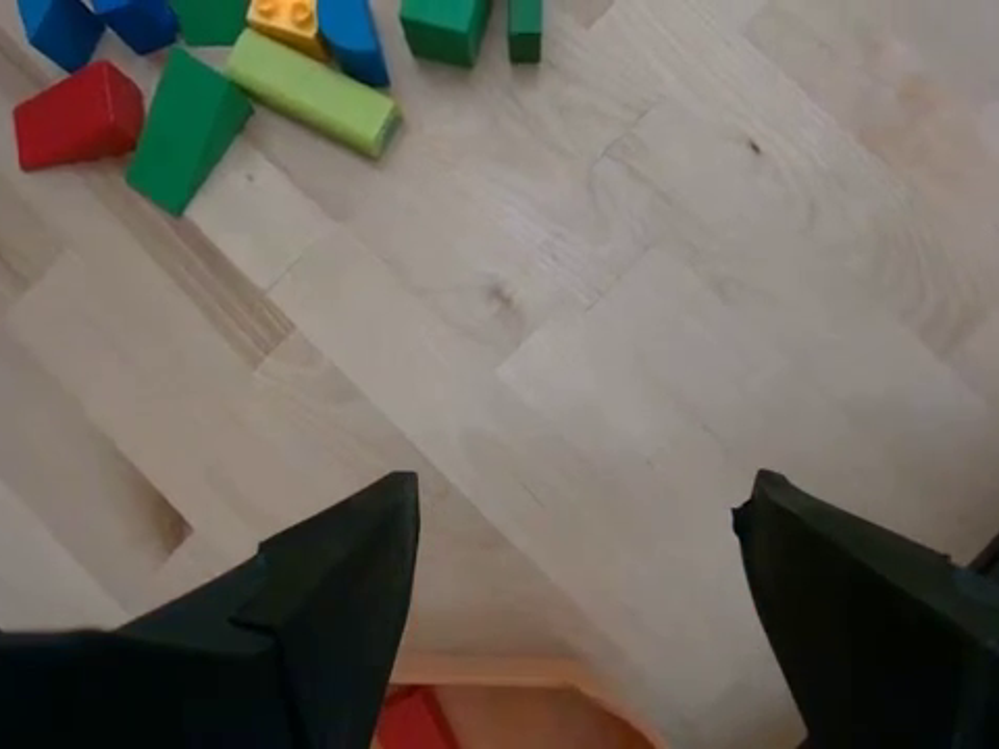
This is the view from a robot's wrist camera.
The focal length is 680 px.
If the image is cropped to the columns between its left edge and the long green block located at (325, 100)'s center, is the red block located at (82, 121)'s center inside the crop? Yes.
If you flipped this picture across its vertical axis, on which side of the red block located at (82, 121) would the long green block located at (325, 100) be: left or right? Left.
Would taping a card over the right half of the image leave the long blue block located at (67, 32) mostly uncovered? Yes.
